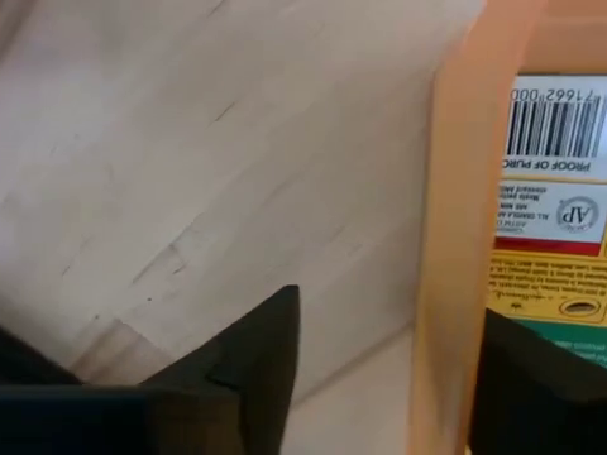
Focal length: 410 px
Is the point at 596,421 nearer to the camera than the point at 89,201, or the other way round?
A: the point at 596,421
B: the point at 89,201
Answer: A
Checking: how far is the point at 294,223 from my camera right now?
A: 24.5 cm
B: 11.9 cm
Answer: B
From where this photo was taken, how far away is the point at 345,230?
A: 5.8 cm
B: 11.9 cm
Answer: B
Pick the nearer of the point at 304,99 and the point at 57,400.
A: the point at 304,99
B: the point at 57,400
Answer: B
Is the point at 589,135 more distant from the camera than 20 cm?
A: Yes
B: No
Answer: B
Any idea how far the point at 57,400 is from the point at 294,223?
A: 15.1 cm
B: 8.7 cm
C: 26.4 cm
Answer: B
